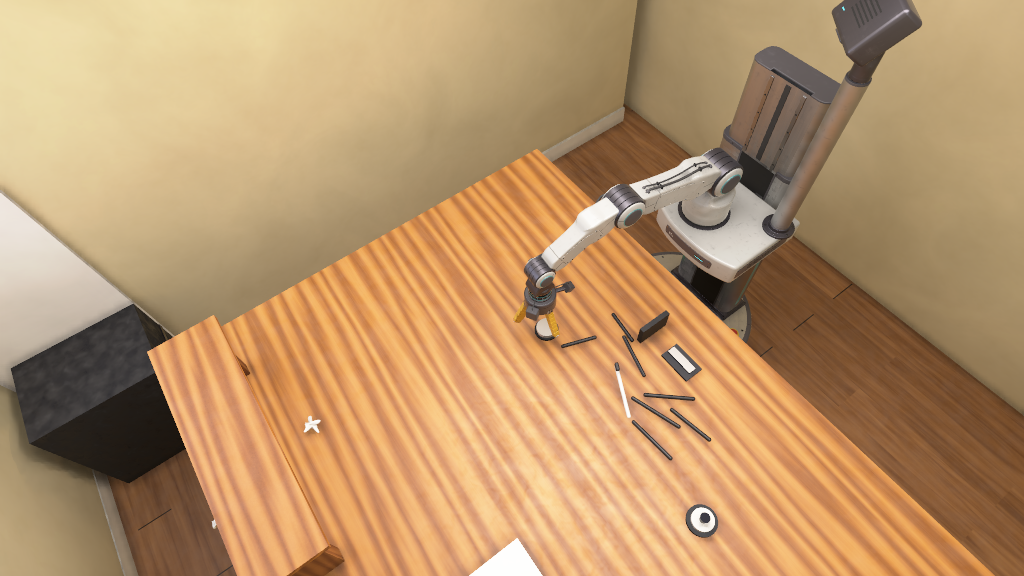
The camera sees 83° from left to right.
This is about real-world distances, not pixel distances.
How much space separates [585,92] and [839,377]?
173.8 cm

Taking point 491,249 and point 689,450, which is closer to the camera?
point 689,450

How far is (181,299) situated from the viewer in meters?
2.269

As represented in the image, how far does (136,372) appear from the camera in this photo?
6.466 feet

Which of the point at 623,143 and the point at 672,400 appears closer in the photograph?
the point at 672,400

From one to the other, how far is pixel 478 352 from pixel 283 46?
1.143 meters

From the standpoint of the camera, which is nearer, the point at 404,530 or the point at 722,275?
the point at 404,530

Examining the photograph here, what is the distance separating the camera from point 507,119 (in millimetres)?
2677

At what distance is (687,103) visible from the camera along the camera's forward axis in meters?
2.878

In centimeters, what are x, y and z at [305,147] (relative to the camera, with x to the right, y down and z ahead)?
(-76.1, -51.7, 212.7)

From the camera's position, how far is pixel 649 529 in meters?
1.415

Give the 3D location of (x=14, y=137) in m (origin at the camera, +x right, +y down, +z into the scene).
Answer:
(-1.341, -0.406, 1.557)

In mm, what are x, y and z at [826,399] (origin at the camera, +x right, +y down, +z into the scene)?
(1263, 448, 2320)

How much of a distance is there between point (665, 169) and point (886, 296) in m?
1.171

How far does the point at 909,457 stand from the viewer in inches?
85.97

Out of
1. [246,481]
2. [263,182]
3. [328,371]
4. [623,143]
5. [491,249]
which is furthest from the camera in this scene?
[623,143]

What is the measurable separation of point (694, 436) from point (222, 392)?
1.205 m

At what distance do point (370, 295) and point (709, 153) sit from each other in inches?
42.75

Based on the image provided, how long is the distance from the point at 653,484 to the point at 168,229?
1.802 meters

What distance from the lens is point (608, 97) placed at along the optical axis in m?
3.026

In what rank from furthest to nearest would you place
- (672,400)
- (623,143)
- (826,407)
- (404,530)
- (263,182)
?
(623,143) > (826,407) > (263,182) > (672,400) > (404,530)

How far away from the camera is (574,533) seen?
141.9 centimetres

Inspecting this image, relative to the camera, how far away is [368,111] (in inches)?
85.99
